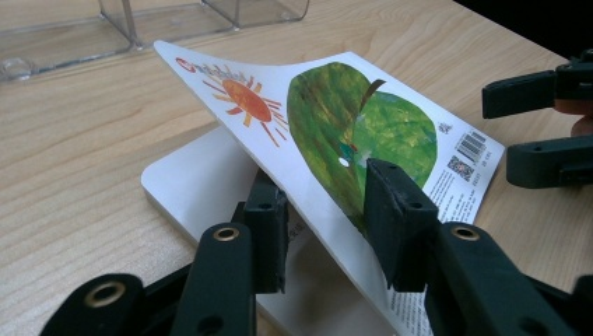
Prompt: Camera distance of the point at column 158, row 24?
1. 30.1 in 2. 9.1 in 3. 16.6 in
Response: 2

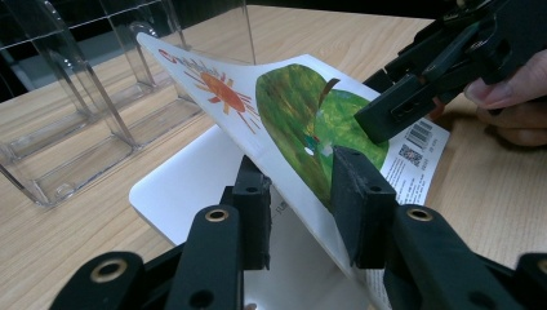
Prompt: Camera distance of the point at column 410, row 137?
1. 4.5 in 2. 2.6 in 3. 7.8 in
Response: 3

